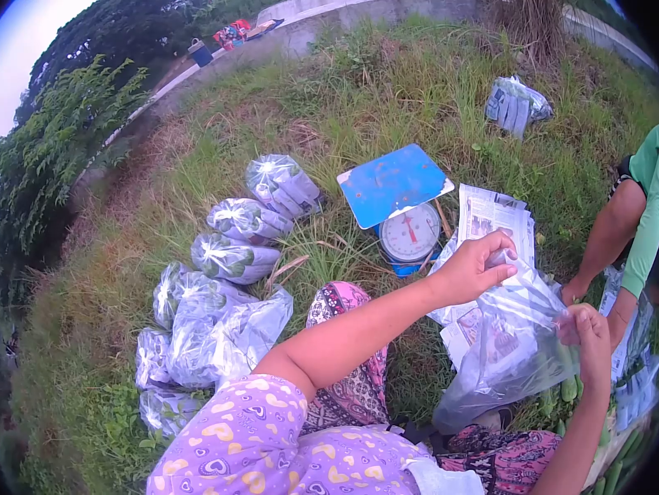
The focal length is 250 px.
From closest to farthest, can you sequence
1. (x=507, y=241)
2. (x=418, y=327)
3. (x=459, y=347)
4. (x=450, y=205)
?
1. (x=507, y=241)
2. (x=459, y=347)
3. (x=418, y=327)
4. (x=450, y=205)

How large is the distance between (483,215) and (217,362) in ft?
3.160

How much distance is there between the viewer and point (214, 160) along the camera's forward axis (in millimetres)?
1410

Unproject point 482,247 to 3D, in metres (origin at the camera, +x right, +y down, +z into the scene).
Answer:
(0.184, -0.001, 0.263)

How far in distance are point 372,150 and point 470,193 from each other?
0.426 metres

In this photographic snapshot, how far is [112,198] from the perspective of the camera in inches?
73.95

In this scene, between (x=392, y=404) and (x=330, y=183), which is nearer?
(x=392, y=404)

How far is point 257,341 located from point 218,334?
0.117 m

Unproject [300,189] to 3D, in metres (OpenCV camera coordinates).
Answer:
(-0.114, -0.231, 0.983)

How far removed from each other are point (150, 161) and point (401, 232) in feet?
8.260

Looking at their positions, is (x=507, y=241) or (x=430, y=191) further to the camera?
(x=430, y=191)

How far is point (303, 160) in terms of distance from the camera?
1236mm

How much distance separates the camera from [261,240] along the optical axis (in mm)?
1007

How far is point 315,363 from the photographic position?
0.301 m

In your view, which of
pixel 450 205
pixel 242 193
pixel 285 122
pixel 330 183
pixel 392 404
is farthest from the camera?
pixel 285 122

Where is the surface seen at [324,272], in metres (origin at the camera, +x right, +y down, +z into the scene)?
(-0.016, 0.077, 0.777)

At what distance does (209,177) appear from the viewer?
1293 millimetres

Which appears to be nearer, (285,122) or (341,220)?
(341,220)

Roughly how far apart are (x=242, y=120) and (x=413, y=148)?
59.67 inches

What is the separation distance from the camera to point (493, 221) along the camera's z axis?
72.6 centimetres

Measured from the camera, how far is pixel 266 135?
136.7 centimetres

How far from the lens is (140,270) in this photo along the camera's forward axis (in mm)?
1057

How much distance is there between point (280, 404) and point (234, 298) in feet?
2.149
